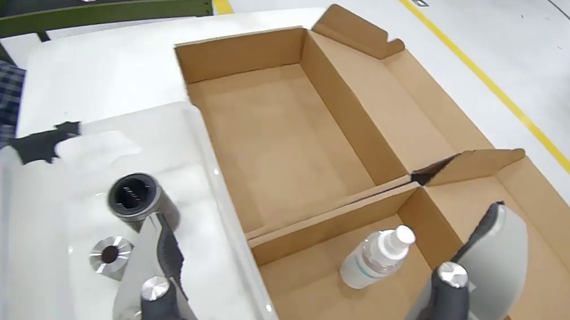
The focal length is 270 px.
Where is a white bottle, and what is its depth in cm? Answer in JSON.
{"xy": [374, 257], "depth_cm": 22.8}
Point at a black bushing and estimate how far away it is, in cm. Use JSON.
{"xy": [132, 198], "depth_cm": 27.7}
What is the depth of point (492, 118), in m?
1.393
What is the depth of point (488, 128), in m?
1.346
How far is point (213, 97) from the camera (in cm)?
42.3
